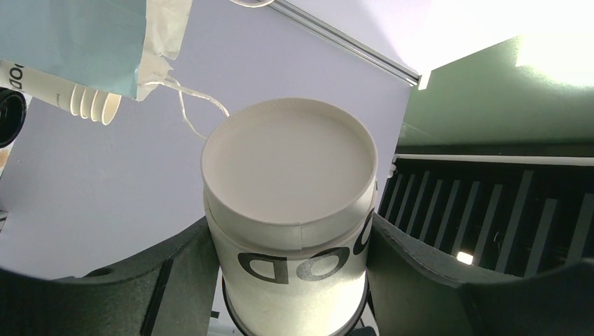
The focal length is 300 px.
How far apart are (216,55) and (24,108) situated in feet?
1.48

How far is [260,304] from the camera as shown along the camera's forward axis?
118 mm

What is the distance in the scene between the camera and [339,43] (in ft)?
2.96

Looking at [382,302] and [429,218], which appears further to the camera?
[429,218]

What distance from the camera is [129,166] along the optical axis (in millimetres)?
759

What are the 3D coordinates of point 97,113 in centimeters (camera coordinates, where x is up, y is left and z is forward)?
(10.6, 36.7, 54.3)

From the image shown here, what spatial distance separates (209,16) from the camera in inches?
31.43

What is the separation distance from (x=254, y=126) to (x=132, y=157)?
0.77 meters

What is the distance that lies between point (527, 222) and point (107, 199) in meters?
3.06

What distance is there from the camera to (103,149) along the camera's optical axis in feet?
2.42

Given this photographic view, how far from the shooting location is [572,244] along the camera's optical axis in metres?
2.29

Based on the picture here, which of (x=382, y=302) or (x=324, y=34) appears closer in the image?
(x=382, y=302)

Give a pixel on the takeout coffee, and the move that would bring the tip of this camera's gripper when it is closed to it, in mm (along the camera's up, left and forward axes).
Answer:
[288,210], offset (7, 1, -60)

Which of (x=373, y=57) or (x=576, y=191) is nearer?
(x=373, y=57)

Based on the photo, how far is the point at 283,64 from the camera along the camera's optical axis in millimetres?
878

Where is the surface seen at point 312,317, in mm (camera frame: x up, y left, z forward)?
(-59, -5, 122)

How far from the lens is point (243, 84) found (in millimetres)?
843
